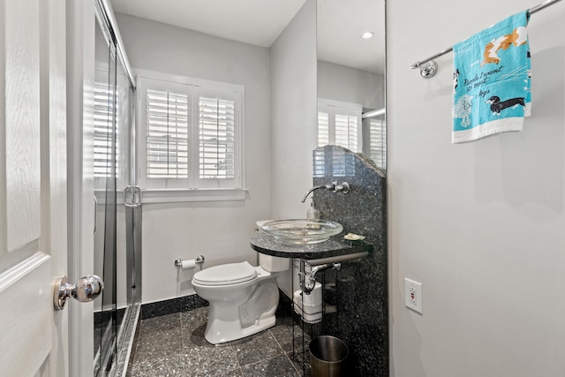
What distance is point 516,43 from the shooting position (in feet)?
2.41

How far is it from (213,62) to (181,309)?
2322 millimetres

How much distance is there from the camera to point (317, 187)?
1609 mm

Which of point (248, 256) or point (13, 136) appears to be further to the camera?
point (248, 256)

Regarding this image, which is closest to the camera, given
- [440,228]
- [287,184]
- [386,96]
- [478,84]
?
[478,84]

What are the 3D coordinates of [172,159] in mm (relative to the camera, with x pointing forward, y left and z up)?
(2348, 996, 264)

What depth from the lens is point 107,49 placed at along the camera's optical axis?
1.46 metres

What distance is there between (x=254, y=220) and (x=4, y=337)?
2.29 meters

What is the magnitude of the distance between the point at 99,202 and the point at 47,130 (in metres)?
0.87

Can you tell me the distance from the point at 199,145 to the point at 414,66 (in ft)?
6.26

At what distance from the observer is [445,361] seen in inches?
39.7

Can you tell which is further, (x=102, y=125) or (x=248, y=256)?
(x=248, y=256)

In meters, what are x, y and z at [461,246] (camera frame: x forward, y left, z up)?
(0.96, -0.67, -0.22)

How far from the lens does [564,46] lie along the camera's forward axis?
0.71 m

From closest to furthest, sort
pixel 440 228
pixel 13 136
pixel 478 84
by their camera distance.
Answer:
1. pixel 13 136
2. pixel 478 84
3. pixel 440 228

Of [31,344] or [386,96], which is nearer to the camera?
[31,344]

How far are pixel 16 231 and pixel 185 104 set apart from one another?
7.28 feet

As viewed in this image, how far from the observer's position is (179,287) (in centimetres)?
236

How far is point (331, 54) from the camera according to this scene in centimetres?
166

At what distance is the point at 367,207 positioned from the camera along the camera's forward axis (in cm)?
133

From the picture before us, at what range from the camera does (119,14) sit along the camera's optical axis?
2174 mm

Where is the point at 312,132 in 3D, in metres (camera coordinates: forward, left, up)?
(1.95, -0.22, 0.42)

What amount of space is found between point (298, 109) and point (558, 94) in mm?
1588
